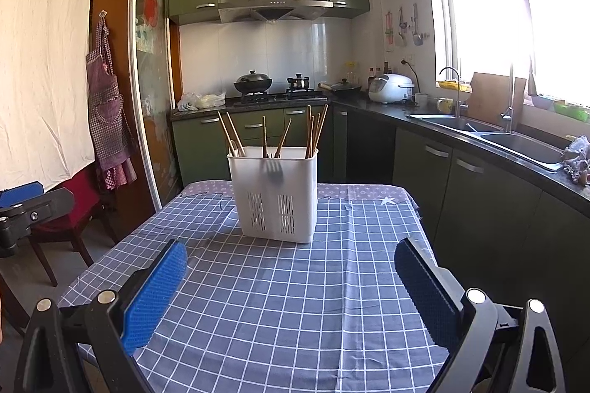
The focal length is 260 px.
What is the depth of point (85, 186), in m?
1.148
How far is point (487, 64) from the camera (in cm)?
104.5
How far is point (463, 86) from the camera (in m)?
1.163
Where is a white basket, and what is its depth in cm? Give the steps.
Location: (274, 192)
Opposite edges: (234, 194), (316, 195)
Size in pixels = √((316 - 234)² + (195 - 194)²) = 82 px
True size ≈ 13.8 cm
Depth = focal length · true size / size in pixels = 260 · 13.8 / 82 = 43.8 cm
